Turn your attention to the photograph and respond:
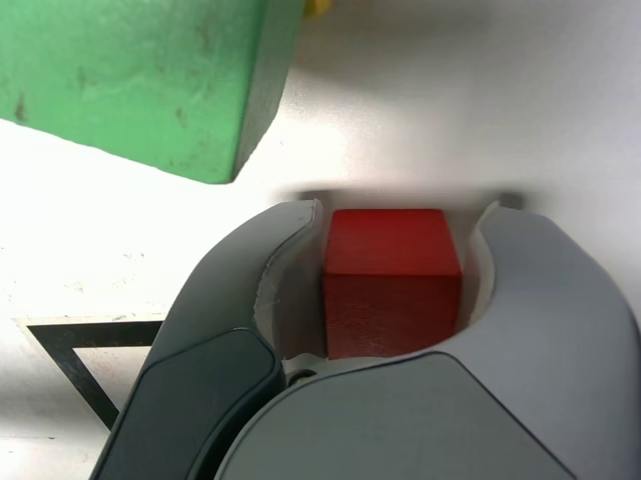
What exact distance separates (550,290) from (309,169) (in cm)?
8.9

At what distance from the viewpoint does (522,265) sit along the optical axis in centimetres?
7.8

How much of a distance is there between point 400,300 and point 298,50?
81mm

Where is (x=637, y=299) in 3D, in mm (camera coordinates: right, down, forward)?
(128, 24, 155)

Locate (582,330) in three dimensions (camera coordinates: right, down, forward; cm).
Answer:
(4.4, 1.5, 6.4)

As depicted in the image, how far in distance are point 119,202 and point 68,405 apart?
173 millimetres

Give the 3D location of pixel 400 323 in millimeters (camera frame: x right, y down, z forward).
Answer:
(25, 25, 120)

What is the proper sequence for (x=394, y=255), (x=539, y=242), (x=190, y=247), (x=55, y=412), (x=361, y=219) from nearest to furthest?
(x=539, y=242), (x=394, y=255), (x=361, y=219), (x=190, y=247), (x=55, y=412)

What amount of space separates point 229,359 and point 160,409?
13mm

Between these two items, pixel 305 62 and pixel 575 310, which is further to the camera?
pixel 305 62

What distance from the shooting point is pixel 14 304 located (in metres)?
0.200

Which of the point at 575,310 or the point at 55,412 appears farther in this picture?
the point at 55,412

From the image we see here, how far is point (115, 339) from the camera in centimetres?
20.6

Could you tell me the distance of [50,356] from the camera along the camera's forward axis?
221mm

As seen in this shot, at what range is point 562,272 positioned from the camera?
0.076 m

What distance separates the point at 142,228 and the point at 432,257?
0.117 metres

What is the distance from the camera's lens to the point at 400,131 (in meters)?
0.128

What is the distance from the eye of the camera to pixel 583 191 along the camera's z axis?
13.2 cm

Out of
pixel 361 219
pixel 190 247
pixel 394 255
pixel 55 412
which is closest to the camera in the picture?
pixel 394 255

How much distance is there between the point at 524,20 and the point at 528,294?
82mm

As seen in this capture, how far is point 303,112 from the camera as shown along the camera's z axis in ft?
0.421

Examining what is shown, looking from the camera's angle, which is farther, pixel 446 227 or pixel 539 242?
pixel 446 227

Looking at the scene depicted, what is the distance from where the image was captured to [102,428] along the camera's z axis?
0.261 meters
